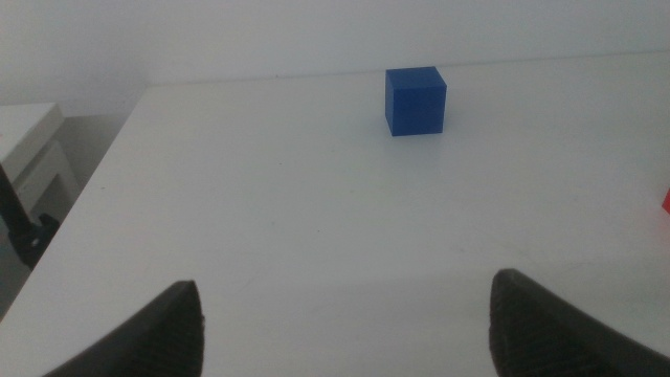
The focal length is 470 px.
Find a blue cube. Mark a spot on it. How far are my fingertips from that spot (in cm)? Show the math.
Where the fingertips would meet: at (350, 311), depth ≈ 11.9 cm
Blue cube: at (416, 102), depth ≈ 44.4 cm
Forward = object depth − fingertip depth = 44.4 − 11.9 = 32.5 cm
Right of the fingertips ≈ 7.3 cm
Down from the fingertips ≈ -11.2 cm
Straight-line distance = √(forward² + right² + down²) = √(32.5² + 7.3² + (-11.2)²) = 35.1 cm
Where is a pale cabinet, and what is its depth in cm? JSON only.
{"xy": [25, 147], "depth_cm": 52.0}
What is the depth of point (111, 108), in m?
0.619
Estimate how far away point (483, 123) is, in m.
0.488
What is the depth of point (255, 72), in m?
0.605
